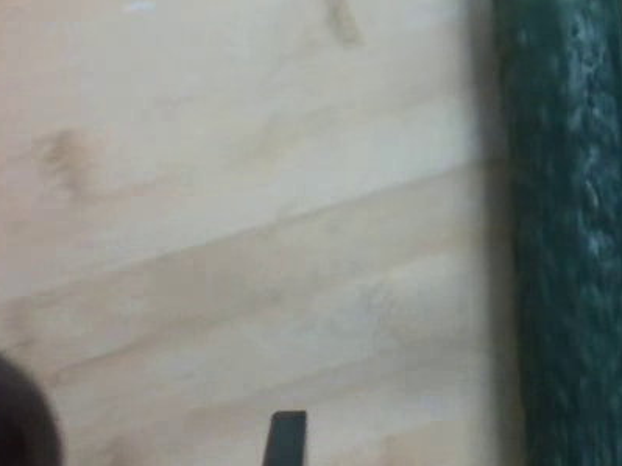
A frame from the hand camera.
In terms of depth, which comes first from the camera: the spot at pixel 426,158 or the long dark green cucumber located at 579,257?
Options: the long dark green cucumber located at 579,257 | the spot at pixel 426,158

the long dark green cucumber located at 579,257

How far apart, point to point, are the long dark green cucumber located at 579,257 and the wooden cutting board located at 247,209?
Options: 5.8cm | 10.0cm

10.0cm

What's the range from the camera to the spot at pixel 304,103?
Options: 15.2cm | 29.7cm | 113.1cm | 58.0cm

29.7cm

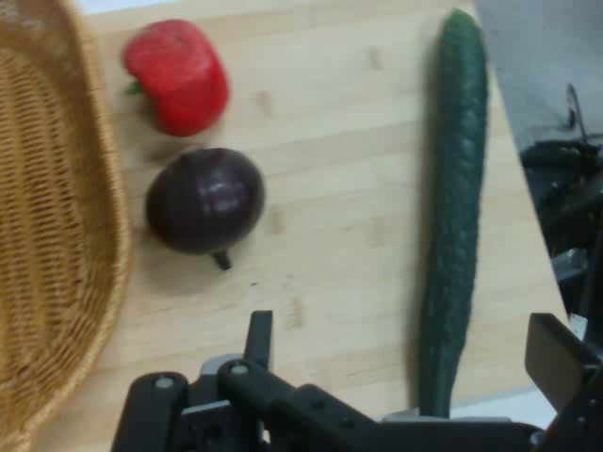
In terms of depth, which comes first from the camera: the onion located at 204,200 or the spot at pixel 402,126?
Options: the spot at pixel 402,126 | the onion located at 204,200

the onion located at 204,200

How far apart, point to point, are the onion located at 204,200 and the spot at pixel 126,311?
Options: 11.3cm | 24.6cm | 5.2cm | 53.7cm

11.3cm

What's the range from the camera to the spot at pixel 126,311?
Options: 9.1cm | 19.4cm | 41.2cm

41.2cm

